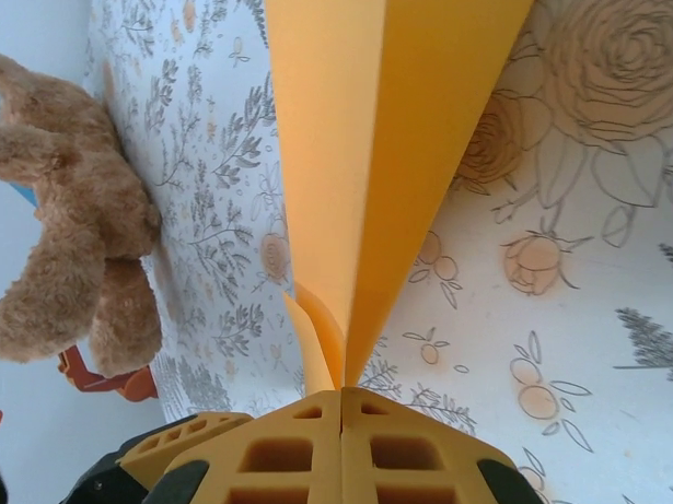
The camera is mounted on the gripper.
Which would the camera see as farther away: point (277,234) or point (496,183)? -> Point (277,234) is deeper.
Of point (421,386) and point (479,73), which one is farther from the camera? -> I think point (421,386).
depth from camera for point (54,283)
In m, please. -> Around 0.319 m.
Range to point (60,341) in m? -> Somewhere near 0.322 m.
